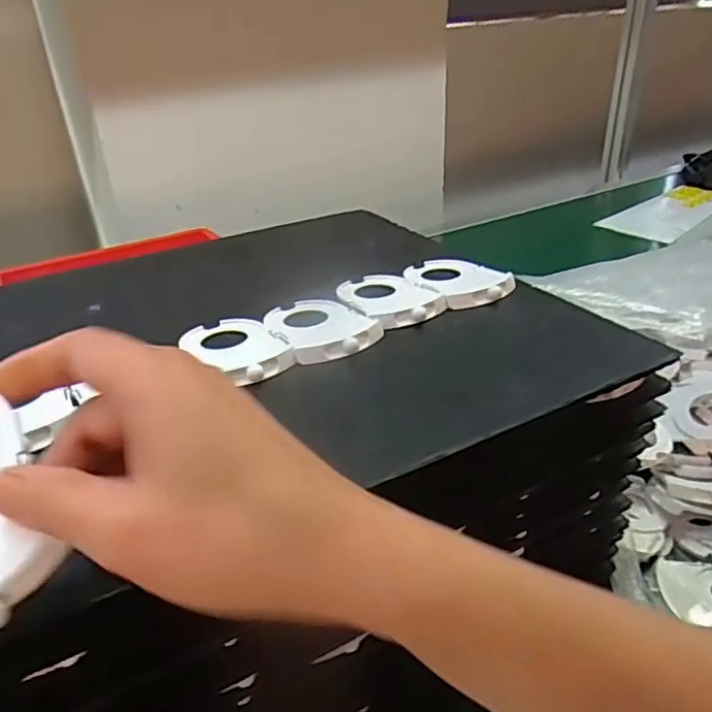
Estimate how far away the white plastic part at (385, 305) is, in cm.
42.8
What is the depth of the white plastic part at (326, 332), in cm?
39.5
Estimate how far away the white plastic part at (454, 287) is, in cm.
44.9
